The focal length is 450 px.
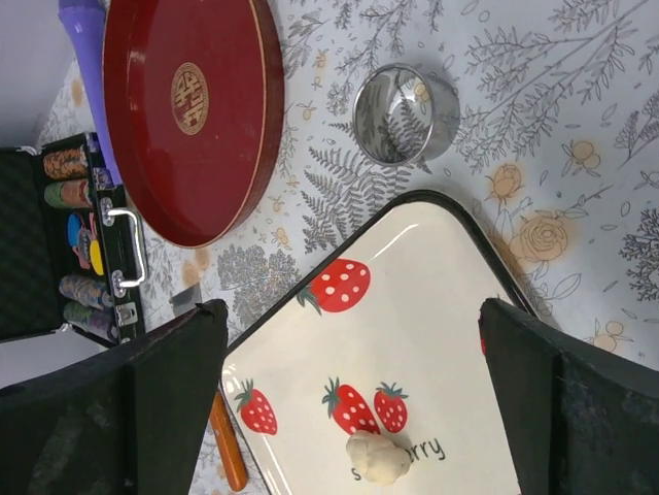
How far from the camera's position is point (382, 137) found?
30.6 centimetres

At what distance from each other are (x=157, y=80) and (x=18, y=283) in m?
0.451

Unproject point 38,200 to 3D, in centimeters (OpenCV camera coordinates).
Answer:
(-46.2, -7.4, 73.3)

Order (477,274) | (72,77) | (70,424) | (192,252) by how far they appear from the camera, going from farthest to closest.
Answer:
(72,77), (192,252), (477,274), (70,424)

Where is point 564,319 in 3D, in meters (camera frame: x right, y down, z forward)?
(0.136, 0.041, 0.249)

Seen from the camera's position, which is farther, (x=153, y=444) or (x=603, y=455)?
(x=153, y=444)

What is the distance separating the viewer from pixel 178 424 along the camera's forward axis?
111 mm

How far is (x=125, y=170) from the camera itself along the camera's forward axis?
55.0 cm

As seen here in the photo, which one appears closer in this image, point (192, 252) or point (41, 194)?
point (192, 252)

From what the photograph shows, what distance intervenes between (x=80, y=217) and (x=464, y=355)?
0.612m

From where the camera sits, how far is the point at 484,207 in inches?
10.70

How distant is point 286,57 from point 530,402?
335 millimetres

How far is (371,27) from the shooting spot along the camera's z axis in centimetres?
30.7

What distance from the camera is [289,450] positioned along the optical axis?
1.472 ft

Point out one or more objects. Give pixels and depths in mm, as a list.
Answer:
- dough [378, 457]: 329 mm

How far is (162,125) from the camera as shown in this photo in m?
0.510

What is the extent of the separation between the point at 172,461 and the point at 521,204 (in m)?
0.224

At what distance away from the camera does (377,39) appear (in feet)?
1.000
